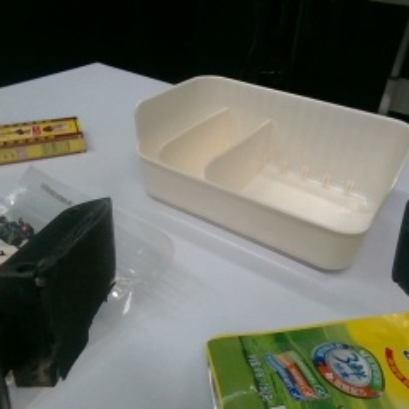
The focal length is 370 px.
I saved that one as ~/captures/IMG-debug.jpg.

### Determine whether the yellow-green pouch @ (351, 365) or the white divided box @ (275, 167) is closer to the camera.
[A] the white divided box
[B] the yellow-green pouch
B

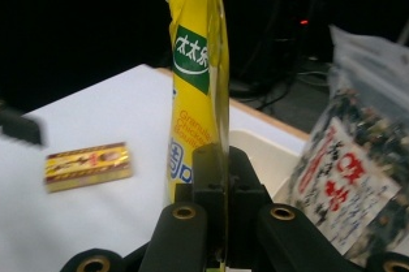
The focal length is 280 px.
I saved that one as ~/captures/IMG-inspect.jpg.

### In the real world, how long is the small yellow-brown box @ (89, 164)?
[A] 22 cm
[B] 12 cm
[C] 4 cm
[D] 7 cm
B

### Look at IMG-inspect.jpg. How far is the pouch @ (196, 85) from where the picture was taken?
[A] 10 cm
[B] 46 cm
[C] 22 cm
A

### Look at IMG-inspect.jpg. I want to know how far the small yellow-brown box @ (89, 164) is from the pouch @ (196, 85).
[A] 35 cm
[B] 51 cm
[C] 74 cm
A

